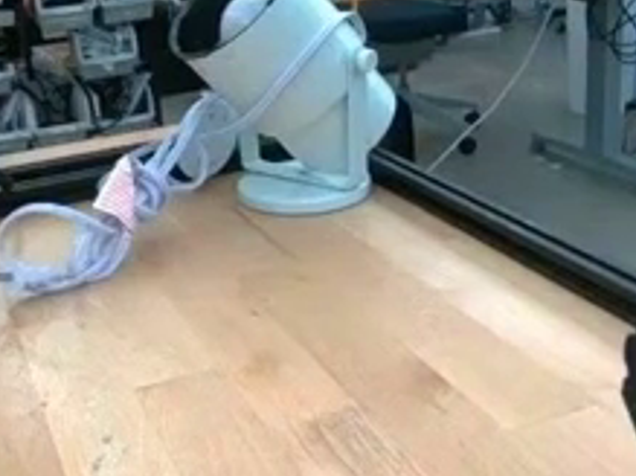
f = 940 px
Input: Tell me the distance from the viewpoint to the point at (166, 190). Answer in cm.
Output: 64.8 cm
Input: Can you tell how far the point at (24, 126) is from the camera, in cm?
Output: 222.5 cm
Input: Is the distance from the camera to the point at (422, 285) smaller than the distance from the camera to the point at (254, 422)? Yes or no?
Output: no
